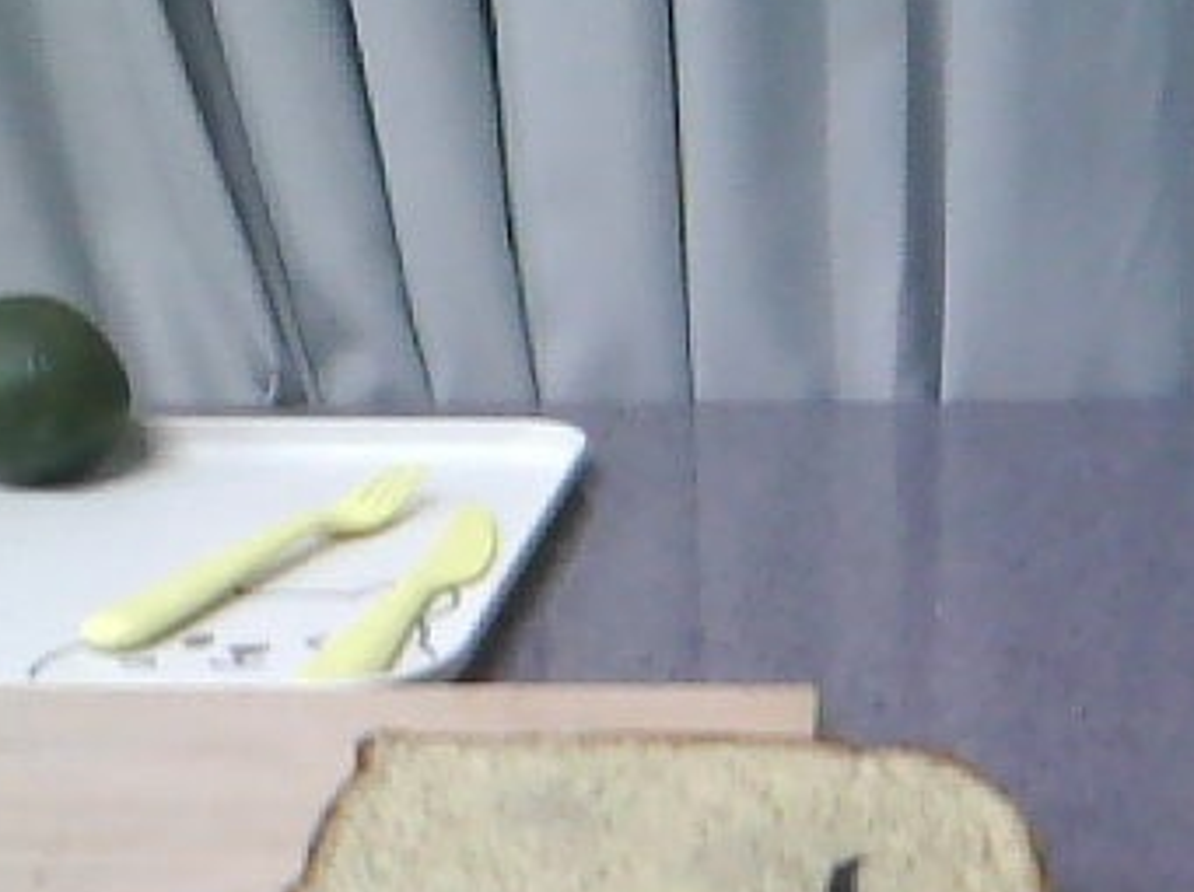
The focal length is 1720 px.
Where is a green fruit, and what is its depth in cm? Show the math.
Pixel: (33, 386)
Edges: (33, 295), (33, 484)
Apparent span = 484 - 295 = 189 px
Physical span ~ 7.2 cm
Distance = focal length * physical span / apparent span = 1720 * 7.2 / 189 = 65.5 cm
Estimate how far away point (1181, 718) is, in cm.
45.9
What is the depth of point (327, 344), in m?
0.79
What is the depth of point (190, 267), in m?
0.77
